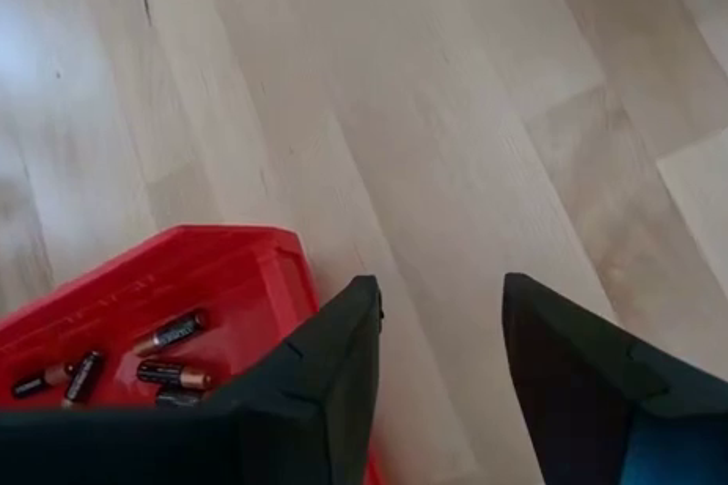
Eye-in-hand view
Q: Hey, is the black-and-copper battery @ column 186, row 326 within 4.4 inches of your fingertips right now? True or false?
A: false
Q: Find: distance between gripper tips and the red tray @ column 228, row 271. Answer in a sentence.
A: Right now, the red tray @ column 228, row 271 is 19.7 centimetres from the gripper tips.
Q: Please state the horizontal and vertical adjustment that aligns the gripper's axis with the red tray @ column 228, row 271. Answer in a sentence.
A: To line the gripper up with the red tray @ column 228, row 271 in its own frame, it should move 10.0 centimetres left and 7.0 centimetres down.
